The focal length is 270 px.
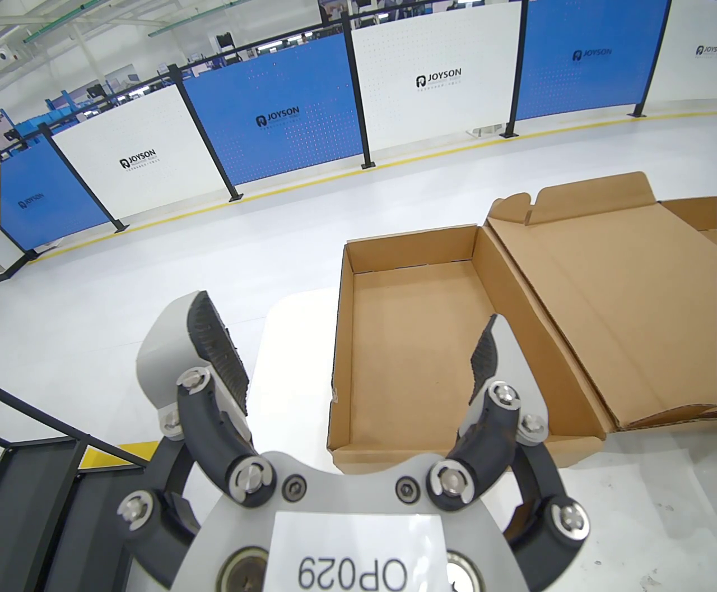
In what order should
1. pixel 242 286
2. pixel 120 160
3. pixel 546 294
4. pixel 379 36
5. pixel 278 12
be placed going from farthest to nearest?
pixel 278 12
pixel 120 160
pixel 379 36
pixel 242 286
pixel 546 294

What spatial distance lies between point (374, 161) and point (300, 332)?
8.624 feet

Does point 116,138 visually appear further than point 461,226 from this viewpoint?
Yes

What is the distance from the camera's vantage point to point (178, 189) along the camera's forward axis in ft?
8.399

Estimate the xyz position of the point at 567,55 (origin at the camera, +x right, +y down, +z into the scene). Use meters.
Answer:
(1.849, -2.054, 2.010)

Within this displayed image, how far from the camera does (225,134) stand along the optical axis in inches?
90.38

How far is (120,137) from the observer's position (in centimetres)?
219.3

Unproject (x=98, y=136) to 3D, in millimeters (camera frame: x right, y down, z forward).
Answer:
(-2184, -1429, 2161)

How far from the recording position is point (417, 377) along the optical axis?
32.0 cm

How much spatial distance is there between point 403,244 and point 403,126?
249.6 cm

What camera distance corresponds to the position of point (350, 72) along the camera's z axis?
82.25 inches

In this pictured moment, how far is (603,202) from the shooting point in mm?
378

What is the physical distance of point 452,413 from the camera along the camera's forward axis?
284 mm

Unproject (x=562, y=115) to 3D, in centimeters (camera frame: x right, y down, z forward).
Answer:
(219.2, -187.9, 255.0)

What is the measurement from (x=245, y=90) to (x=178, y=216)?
129.9 cm

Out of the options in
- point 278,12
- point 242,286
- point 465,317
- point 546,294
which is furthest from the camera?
point 278,12

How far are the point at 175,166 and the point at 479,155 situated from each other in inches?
108.67

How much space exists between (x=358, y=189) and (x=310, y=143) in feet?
2.274

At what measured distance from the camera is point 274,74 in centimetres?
204.8

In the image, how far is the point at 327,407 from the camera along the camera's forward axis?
12.31 inches

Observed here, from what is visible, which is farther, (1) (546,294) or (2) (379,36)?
(2) (379,36)

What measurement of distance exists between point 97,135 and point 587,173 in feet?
12.971

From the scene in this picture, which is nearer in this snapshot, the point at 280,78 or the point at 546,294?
the point at 546,294
